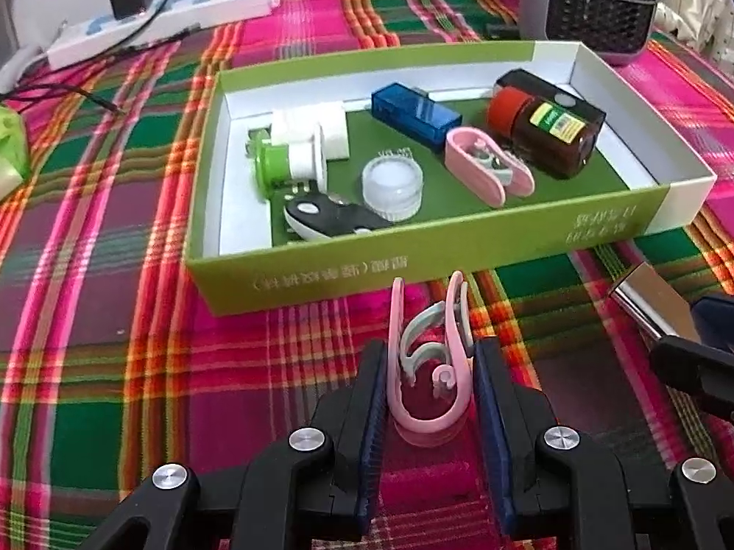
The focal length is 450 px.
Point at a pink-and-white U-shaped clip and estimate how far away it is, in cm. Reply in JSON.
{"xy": [455, 373], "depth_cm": 11.4}
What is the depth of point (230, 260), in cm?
14.4
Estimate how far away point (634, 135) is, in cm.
24.9
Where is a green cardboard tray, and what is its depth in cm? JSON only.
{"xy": [659, 164], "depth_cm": 23.3}
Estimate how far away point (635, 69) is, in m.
0.347
